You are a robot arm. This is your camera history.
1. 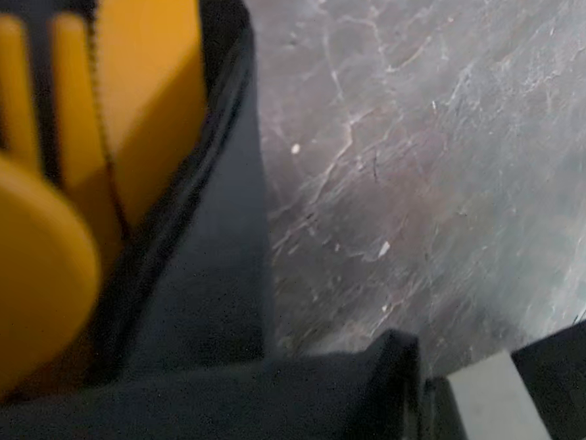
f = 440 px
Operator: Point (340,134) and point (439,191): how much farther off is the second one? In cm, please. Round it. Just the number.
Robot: 4
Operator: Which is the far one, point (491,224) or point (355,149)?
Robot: point (491,224)
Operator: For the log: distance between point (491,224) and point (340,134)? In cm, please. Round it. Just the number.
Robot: 10
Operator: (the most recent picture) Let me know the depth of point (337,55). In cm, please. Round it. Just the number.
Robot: 9
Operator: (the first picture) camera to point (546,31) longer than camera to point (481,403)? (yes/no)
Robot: yes
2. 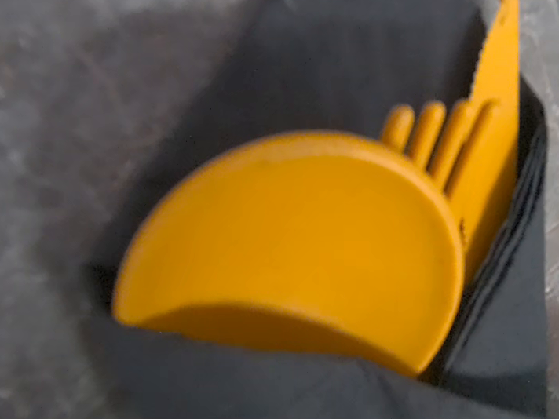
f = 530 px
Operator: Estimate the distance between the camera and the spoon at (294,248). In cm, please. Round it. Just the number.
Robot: 6
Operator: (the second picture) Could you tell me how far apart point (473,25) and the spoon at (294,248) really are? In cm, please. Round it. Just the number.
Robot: 5
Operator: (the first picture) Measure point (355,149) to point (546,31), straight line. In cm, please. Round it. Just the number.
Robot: 10
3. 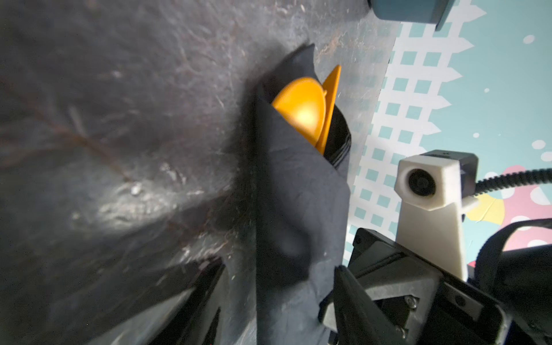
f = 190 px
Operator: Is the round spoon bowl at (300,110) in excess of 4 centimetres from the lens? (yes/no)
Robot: yes
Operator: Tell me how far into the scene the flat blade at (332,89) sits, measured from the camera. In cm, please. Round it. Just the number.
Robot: 10
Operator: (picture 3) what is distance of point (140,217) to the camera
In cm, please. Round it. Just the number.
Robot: 6
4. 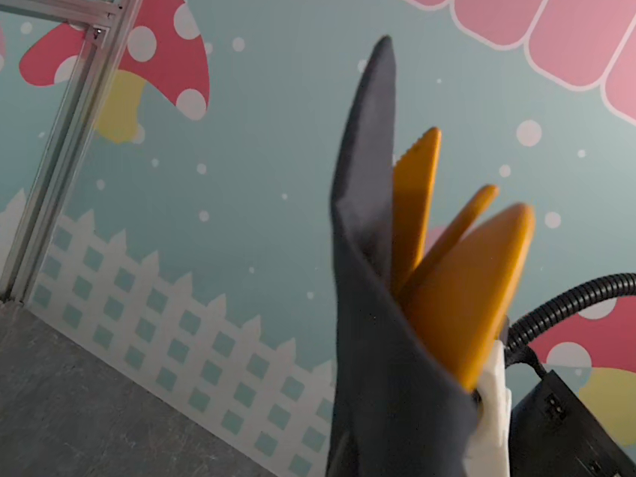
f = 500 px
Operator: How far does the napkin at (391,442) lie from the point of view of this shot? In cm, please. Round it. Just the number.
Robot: 7
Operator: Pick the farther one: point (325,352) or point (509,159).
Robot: point (325,352)
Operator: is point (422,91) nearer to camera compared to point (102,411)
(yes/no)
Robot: yes
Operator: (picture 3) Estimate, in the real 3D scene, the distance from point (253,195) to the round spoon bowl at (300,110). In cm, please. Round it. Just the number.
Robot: 5
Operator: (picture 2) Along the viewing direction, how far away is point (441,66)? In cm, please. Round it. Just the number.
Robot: 8
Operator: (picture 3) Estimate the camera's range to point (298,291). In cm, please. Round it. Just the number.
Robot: 10
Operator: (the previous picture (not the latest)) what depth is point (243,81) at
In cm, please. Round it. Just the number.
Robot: 8
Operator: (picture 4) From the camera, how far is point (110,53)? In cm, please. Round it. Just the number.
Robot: 75
